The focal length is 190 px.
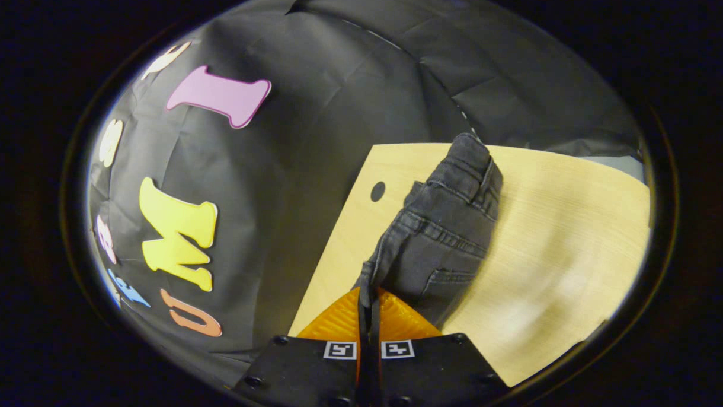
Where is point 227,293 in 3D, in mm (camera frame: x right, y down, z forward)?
(-489, 359, 483)

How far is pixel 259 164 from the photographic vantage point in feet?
1.607

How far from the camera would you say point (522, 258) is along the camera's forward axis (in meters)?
0.160

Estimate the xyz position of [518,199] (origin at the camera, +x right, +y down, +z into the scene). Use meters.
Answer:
(0.210, -0.008, 0.192)

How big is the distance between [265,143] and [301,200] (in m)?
0.238

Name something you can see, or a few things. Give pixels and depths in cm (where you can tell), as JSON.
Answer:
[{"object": "jeans", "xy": [437, 229]}, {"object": "table", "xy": [568, 229]}, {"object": "waist", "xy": [460, 163], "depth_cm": 15.1}]

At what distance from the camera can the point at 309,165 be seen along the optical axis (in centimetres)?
57.5

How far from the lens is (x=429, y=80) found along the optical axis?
1.905ft

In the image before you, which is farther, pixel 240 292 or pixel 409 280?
pixel 240 292

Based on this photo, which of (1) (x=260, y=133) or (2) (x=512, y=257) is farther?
(1) (x=260, y=133)

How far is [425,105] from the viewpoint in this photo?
62.3cm

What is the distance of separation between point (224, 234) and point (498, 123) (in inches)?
43.44

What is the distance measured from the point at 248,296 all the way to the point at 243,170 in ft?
1.664

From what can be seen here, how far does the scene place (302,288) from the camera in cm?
65.0

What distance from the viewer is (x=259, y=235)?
54.6cm

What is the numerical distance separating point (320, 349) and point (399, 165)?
46.7cm

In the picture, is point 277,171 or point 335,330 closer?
point 335,330

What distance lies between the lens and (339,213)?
0.672 meters
